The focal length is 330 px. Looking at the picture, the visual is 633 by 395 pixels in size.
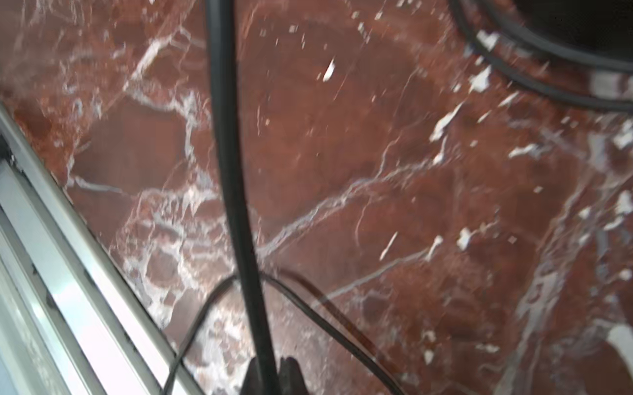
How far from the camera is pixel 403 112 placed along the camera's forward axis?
0.198 metres

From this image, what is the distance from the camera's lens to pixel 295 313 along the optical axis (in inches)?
7.16

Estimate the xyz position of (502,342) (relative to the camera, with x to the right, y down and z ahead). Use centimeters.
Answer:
(8.2, 6.1, 16.8)

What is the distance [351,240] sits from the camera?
0.186 metres

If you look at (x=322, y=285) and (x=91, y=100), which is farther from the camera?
(x=91, y=100)

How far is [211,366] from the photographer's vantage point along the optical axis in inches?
7.16

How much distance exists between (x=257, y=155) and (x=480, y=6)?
153 millimetres

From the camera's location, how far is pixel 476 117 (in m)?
0.191

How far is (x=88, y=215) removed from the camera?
21.5 centimetres

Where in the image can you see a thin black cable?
(233, 141)

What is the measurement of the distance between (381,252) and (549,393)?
8.5cm

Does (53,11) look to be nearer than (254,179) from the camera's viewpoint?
No

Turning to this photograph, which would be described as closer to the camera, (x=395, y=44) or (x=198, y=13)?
(x=395, y=44)

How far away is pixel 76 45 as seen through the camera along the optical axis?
25.3 centimetres

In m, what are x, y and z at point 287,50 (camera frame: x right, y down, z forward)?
(-0.021, -0.093, 0.219)

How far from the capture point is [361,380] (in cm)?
17.1

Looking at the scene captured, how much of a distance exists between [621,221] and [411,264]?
92 millimetres

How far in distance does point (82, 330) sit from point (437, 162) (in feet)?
0.774
